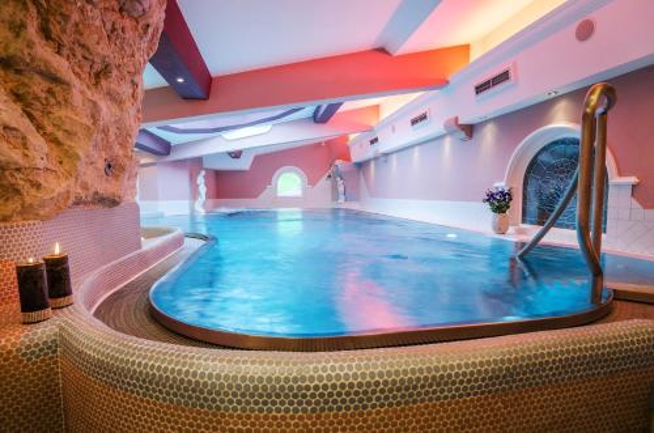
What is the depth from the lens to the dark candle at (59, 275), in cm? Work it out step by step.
Edges: (54, 243), (63, 307)
True size across the line of sight ≈ 30.7 cm
Size in pixels = √((63 − 54)² + (307 − 243)²) = 65 px
Focal length ≈ 350 px
Distance from the camera = focal length × true size / size in pixels = 350 × 30.7 / 65 = 165.3 cm
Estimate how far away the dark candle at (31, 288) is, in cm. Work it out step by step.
Edges: (29, 260), (37, 322)
True size across the line of sight ≈ 26.7 cm
Size in pixels = √((37 − 29)² + (322 − 260)²) = 63 px
Distance from the camera = focal length × true size / size in pixels = 350 × 26.7 / 63 = 148.3 cm
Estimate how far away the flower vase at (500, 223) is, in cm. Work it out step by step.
Edges: (500, 213), (500, 234)
True size across the line of sight ≈ 34.5 cm
Size in pixels = 234 − 213 = 21 px
Distance from the camera = focal length × true size / size in pixels = 350 × 34.5 / 21 = 575.0 cm
